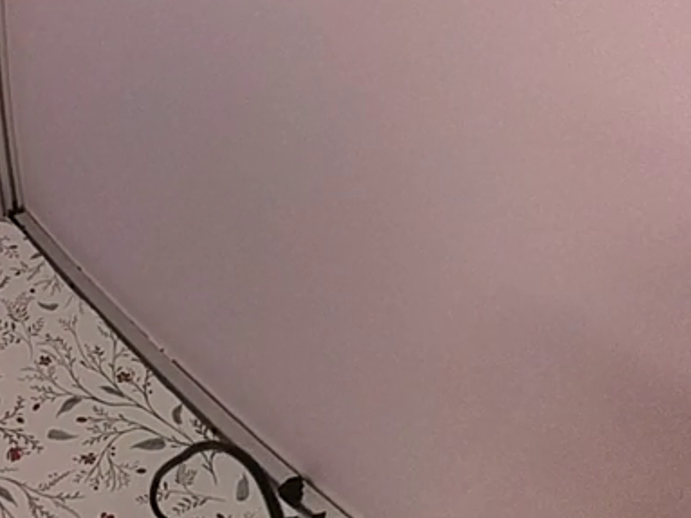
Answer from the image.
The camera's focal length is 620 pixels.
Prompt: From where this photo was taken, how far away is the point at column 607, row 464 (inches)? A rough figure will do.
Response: 13 inches

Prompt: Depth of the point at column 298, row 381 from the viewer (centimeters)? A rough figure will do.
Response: 51 centimeters

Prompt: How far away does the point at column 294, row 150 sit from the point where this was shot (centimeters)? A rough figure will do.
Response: 41 centimeters

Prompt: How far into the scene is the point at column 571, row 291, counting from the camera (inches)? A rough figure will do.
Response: 12 inches

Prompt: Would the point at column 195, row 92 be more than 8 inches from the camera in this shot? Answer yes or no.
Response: yes

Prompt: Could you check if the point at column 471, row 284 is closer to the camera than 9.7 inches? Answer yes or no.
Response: no

